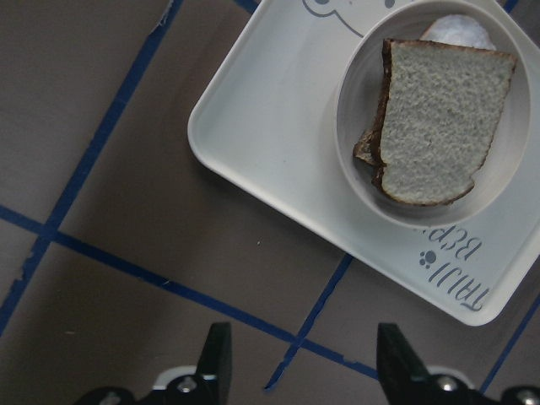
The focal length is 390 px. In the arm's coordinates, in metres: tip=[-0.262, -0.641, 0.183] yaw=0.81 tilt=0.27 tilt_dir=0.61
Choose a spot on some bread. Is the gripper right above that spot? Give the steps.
Bread: pixel (426, 143)
Where the gripper would land: (230, 236)
Gap right in the image ≈ 0.151 m
Gap up in the image ≈ 0.076 m
Image right, in the arm's axes = (cos(yaw), sin(yaw)) = (cos(0.81), sin(0.81)) = (0.689, 0.724)
Image up, in the arm's axes = (-sin(yaw), cos(yaw)) = (-0.724, 0.689)
Move = gap right · image right + gap up · image up = 0.151 · (0.689, 0.724) + 0.076 · (-0.724, 0.689) = (0.049, 0.162) m
Target = tip + move = (-0.262, -0.641) + (0.049, 0.162) = (-0.213, -0.479) m
Length of the move = √(0.049² + 0.162²) = 0.169 m
Lined up (within 0.02 m)? 0.169 ≥ 0.02, so no
